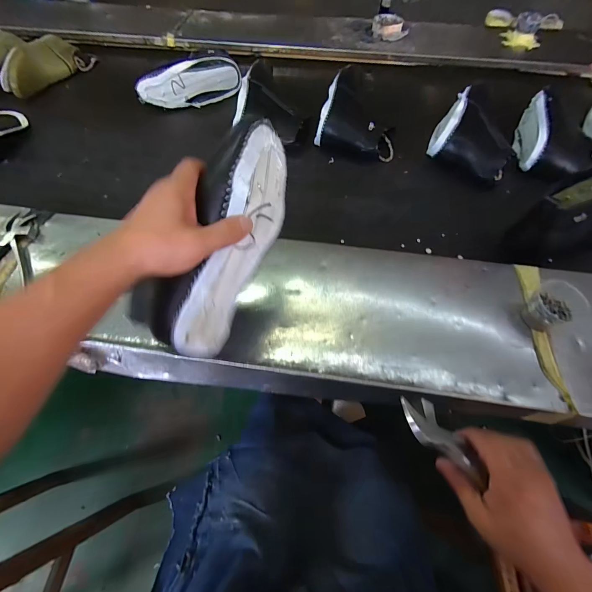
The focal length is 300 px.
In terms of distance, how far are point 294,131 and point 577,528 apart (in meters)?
0.922

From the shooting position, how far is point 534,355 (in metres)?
0.405

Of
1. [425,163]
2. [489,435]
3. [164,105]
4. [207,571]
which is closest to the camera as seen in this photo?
[489,435]

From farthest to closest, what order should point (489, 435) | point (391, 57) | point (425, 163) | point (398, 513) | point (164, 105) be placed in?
point (391, 57)
point (164, 105)
point (425, 163)
point (398, 513)
point (489, 435)

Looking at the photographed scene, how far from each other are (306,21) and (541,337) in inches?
41.13

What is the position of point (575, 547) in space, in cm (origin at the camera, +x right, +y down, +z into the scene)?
(25.3, 22.8, 26.8)

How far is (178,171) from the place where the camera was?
0.924ft

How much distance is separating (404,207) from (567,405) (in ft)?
1.312

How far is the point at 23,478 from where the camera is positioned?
77.1cm

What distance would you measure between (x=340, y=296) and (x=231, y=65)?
0.684 metres

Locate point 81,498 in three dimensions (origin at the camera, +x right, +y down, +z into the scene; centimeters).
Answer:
(-65.5, 61.7, 90.1)

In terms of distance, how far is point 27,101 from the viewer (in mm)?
774

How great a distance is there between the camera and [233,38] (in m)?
0.898

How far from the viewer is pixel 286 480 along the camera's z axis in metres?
0.515

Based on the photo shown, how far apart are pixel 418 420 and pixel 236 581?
34.5cm

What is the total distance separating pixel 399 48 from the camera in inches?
32.58

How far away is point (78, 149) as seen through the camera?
67.1cm

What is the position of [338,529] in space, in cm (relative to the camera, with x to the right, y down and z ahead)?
(7.0, 38.6, 48.7)

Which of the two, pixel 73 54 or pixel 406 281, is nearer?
pixel 406 281

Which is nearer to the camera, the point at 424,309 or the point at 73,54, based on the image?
the point at 424,309

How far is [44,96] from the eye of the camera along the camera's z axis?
0.795 m

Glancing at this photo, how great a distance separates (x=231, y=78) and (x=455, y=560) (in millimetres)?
1407

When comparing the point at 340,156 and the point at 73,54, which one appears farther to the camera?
the point at 73,54
